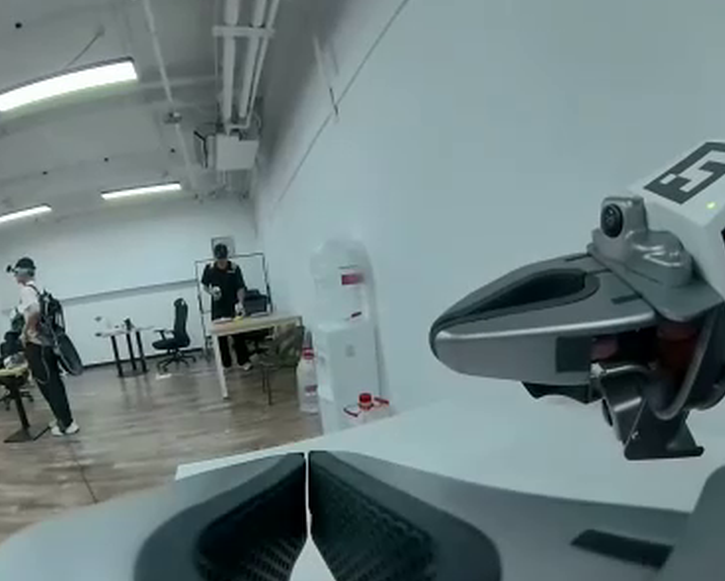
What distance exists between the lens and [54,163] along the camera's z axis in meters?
2.792

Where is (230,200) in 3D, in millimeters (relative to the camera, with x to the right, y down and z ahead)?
(-2561, -1838, 5403)

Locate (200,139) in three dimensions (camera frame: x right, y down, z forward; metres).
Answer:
(-1.949, -1.962, 3.179)

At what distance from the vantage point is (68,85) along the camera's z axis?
4.267 feet

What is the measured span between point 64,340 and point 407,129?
341.5 cm

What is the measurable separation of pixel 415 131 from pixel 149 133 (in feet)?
13.572

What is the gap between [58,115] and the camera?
2.004 meters

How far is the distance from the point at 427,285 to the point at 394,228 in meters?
0.346

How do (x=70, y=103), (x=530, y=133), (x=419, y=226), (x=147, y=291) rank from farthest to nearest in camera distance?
1. (x=147, y=291)
2. (x=70, y=103)
3. (x=419, y=226)
4. (x=530, y=133)

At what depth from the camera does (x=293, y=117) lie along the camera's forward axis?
2.514 meters

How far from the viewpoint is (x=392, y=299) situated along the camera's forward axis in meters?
1.544

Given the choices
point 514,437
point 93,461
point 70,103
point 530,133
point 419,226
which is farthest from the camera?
point 70,103

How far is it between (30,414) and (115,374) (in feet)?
6.101

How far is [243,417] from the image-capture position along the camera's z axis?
8.028ft

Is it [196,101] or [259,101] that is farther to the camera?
[259,101]

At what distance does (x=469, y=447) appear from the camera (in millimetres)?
542

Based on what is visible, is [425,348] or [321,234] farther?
[321,234]

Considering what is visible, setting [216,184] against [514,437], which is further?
[216,184]

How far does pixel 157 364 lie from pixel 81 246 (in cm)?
281.7

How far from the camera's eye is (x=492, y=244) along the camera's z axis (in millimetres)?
959

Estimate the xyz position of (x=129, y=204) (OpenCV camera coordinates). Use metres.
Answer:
(-4.362, -1.759, 4.510)

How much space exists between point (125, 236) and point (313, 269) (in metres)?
5.070

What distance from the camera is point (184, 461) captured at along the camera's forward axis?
5.566ft
